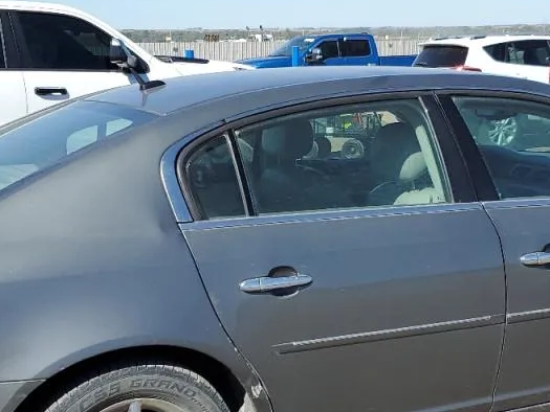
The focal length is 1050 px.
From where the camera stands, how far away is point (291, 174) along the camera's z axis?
3597mm

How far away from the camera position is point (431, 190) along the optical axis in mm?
3740

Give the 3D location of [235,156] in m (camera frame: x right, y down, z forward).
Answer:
(-0.13, -0.16, 3.48)

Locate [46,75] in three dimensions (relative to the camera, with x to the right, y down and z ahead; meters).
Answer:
(-1.83, -1.04, 8.60)

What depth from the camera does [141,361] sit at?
10.3 ft

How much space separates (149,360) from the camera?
316 centimetres

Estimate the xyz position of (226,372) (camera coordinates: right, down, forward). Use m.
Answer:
(-0.15, 0.53, 3.29)

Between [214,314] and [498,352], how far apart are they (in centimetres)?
110

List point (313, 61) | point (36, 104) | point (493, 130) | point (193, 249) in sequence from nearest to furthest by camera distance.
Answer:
1. point (193, 249)
2. point (493, 130)
3. point (36, 104)
4. point (313, 61)

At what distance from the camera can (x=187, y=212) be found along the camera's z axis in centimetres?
333

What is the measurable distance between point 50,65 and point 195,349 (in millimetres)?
5936

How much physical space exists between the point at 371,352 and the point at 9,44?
5969 mm

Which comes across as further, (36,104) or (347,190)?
(36,104)

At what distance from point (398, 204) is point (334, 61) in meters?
17.7

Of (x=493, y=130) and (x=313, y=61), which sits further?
(x=313, y=61)

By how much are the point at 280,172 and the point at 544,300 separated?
3.50ft

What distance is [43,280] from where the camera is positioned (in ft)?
10.0

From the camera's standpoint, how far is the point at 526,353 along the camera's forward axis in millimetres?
3743

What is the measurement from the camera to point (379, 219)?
11.7 ft

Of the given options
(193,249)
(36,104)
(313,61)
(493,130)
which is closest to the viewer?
(193,249)

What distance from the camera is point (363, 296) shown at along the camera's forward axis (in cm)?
341

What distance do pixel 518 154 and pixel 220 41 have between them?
31.2 meters

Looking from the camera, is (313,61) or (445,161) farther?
(313,61)
